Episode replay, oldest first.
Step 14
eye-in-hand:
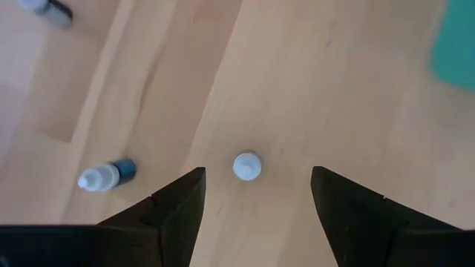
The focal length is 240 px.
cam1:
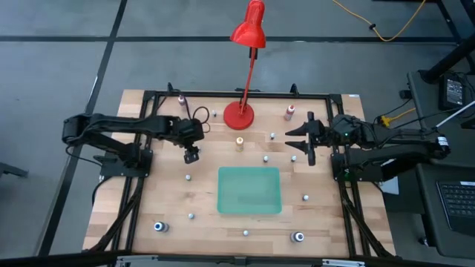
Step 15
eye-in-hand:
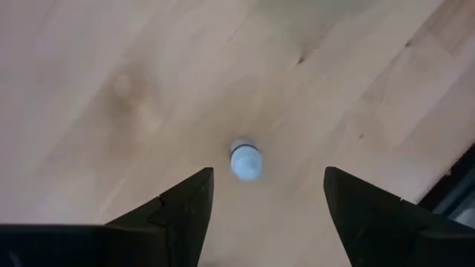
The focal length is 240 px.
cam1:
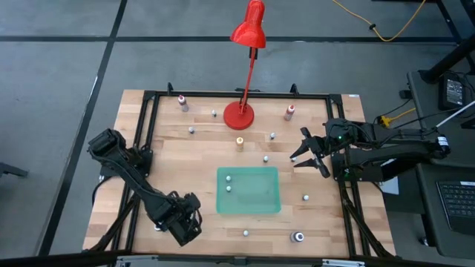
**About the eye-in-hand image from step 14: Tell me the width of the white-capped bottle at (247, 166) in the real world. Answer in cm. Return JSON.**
{"estimate_cm": 2.1}

